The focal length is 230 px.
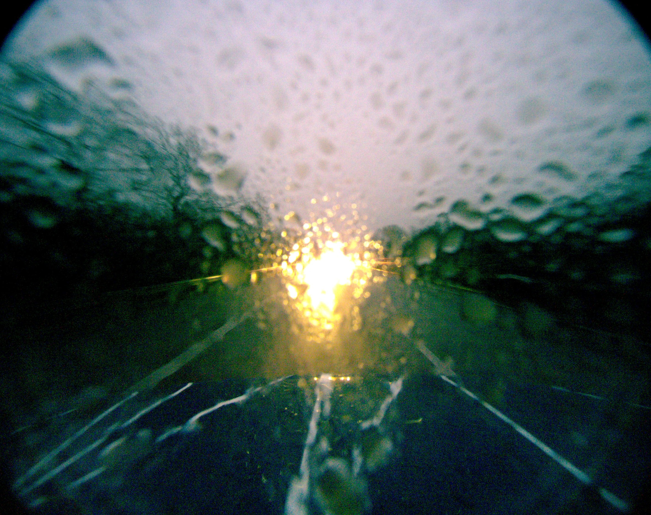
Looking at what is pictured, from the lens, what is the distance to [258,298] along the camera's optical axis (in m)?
10.3

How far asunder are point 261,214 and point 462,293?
69879mm

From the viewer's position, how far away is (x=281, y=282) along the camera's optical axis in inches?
662

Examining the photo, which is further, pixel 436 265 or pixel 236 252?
pixel 236 252

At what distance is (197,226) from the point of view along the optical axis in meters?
45.9

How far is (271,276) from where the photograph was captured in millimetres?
23527

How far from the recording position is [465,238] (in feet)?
212

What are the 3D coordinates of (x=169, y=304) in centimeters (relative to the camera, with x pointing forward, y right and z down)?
(921, -634, 179)

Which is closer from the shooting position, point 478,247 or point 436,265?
point 436,265

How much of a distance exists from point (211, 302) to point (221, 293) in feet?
7.83

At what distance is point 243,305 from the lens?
883 centimetres

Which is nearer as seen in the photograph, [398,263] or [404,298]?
[404,298]

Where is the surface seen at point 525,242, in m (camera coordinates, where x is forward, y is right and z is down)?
(51.14, 44.38, -3.88)

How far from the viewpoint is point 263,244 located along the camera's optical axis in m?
72.5

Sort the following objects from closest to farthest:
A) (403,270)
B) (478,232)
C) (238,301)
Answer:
(238,301)
(403,270)
(478,232)

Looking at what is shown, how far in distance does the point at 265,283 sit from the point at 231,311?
9008mm

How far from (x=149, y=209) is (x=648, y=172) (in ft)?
258

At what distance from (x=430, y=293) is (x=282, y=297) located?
6.46 meters

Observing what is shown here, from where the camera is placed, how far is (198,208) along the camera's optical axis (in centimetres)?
4079

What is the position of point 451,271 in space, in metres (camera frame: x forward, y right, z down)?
(12.67, 6.93, 0.66)

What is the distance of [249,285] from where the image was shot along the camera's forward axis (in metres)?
15.3

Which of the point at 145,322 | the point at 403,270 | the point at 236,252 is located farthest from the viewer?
the point at 236,252

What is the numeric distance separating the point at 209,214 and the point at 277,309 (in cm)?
3691
